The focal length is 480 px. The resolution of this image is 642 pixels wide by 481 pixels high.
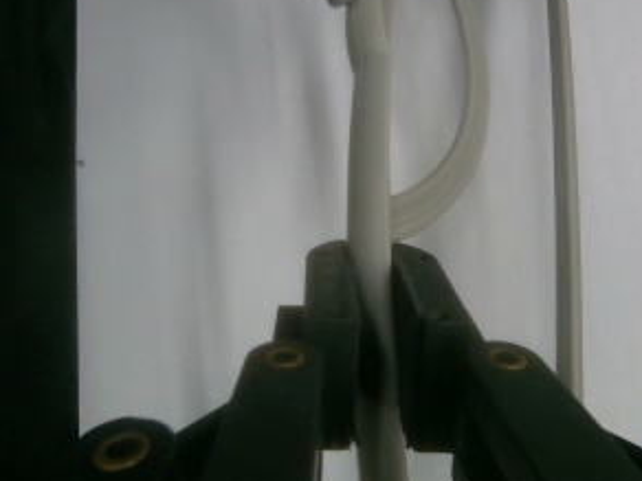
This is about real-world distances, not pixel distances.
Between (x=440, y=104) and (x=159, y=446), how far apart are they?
223 mm

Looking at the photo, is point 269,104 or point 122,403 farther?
point 269,104

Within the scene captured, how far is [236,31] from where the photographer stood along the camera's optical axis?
0.223 meters

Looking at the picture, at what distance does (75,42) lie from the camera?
0.671 ft

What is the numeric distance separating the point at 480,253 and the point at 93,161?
0.177 meters

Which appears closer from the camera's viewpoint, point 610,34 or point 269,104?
point 269,104

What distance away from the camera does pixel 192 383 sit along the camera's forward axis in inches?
7.43

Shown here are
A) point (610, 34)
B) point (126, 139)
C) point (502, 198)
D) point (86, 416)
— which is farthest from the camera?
point (610, 34)

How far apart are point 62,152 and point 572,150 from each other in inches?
9.62

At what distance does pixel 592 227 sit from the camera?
9.65 inches

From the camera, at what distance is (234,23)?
0.224 metres

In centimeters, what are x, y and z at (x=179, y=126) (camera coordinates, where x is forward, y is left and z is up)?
(20.8, 6.2, 5.0)

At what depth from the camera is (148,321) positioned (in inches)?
7.46

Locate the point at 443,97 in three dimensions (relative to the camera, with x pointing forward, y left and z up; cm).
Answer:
(24.1, -6.1, 7.2)

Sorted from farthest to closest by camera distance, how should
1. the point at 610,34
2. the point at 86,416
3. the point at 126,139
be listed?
1. the point at 610,34
2. the point at 126,139
3. the point at 86,416

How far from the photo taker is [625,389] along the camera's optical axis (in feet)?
0.756

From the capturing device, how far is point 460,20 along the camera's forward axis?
0.249 meters

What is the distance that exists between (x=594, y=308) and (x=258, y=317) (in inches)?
6.55

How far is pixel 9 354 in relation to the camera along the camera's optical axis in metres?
0.186

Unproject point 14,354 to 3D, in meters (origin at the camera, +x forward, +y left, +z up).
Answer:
(0.186, 0.120, -0.045)

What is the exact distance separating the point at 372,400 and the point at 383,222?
0.032 metres

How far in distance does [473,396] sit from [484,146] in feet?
0.659

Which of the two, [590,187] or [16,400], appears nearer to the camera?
[16,400]
